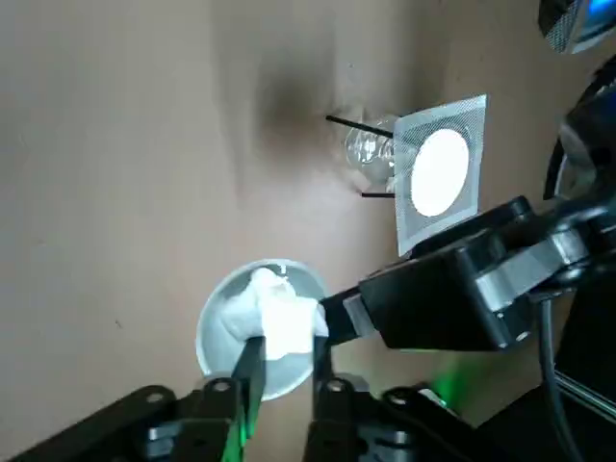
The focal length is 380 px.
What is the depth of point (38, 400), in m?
0.338
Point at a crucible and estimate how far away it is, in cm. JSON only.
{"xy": [213, 339], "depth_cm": 18.2}
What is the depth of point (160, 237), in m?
0.350
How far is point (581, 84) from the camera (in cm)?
64.6
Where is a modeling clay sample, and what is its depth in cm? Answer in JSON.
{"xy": [252, 305], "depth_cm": 15.2}
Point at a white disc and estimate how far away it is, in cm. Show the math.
Position in the image: (439, 173)
Edges: (425, 214), (453, 130)
Span in the image = √((453 - 425)² + (214 - 130)²) = 89 px
Real span ≈ 7.9 cm
Depth = focal length × real span / span in the image = 380 × 7.9 / 89 = 33.7 cm
